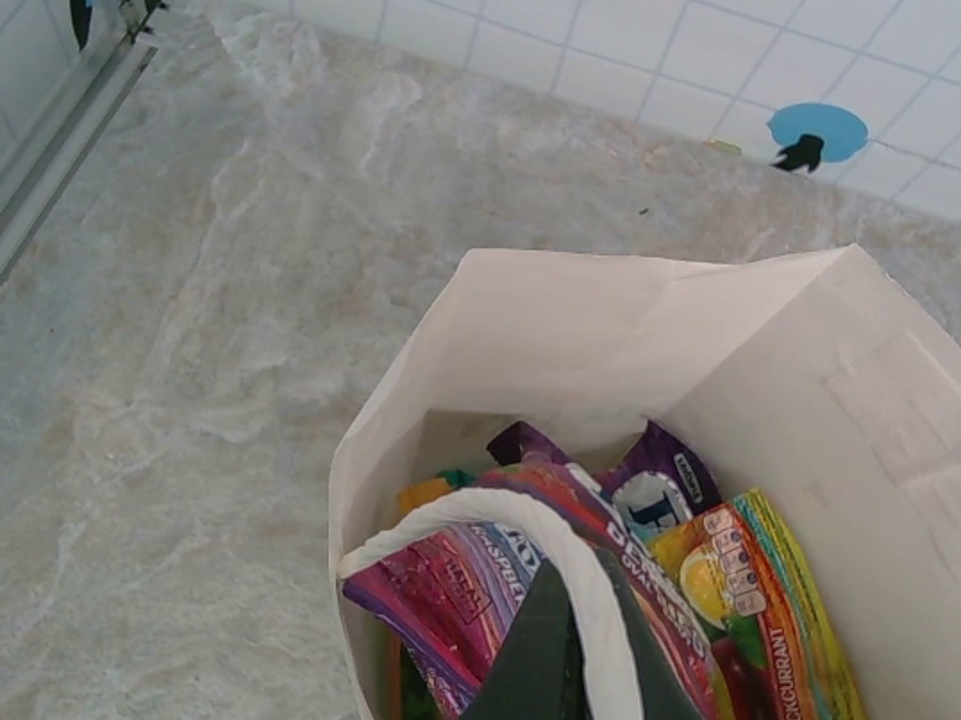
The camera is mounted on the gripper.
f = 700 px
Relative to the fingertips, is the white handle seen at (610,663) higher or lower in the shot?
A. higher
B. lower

B. lower

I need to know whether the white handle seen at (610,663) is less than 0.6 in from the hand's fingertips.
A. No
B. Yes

A. No

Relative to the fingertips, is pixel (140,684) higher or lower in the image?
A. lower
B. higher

A. lower

